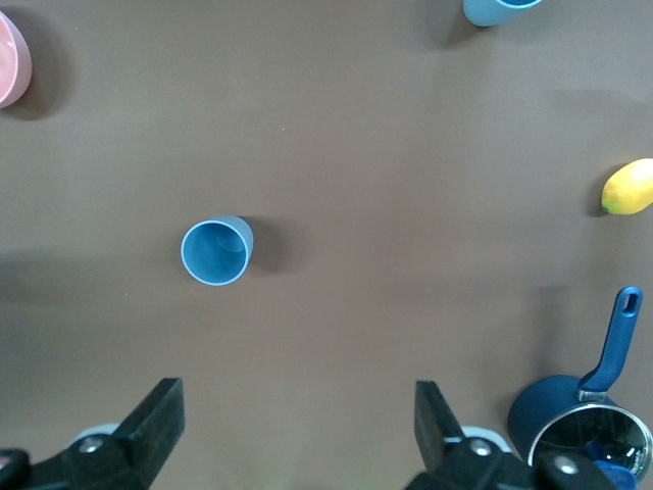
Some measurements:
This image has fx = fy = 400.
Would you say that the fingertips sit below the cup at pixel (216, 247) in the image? yes
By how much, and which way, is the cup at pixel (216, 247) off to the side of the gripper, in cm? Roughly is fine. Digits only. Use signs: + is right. -14
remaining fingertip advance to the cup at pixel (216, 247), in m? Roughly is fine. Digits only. 0.39
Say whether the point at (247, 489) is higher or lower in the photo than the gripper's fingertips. lower
